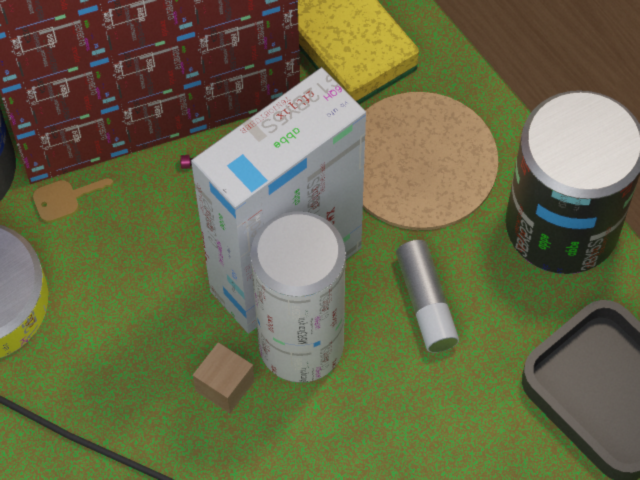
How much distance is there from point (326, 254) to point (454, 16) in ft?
4.092

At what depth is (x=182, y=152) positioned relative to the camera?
113.8 cm

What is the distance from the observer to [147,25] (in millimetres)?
1018

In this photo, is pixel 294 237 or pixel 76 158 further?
pixel 76 158

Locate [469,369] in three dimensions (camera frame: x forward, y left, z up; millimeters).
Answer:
(1066, -93, -81)

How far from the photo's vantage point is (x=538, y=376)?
106.0cm

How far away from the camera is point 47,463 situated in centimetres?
103.9

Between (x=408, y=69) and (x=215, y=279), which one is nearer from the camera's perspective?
(x=215, y=279)

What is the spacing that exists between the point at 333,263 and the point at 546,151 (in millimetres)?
154

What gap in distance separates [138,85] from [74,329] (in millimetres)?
159

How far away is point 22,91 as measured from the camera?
1032mm

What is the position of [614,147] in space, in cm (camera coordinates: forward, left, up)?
(101.1, -17.4, 5.5)

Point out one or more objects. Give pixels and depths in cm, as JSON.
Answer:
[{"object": "block", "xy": [223, 378], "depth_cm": 103.6}, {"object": "can", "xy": [299, 295], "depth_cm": 94.6}]

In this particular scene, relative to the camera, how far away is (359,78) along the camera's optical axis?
44.63 inches

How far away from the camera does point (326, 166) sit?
971 millimetres

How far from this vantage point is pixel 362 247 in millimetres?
1105

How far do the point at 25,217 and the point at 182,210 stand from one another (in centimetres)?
10.2

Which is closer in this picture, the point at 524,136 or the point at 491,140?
the point at 524,136
